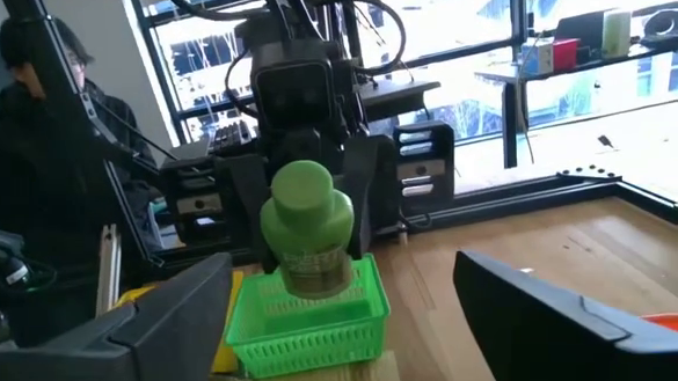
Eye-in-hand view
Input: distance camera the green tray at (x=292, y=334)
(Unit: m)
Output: 0.327 metres
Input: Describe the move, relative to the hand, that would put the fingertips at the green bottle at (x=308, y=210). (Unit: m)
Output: 0.012 metres to the left, 0.005 metres up, 0.027 metres forward
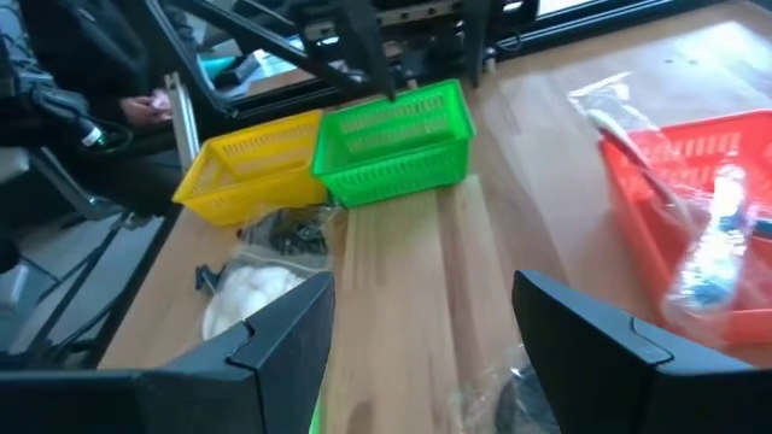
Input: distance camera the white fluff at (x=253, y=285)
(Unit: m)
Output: 0.316 metres
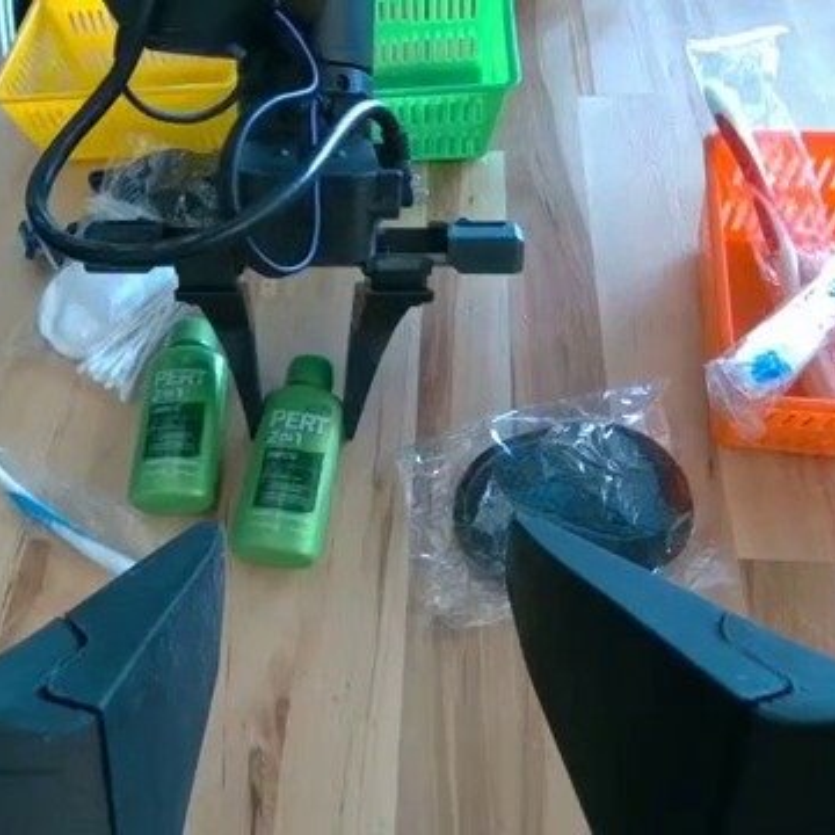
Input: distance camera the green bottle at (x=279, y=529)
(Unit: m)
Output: 0.310 metres
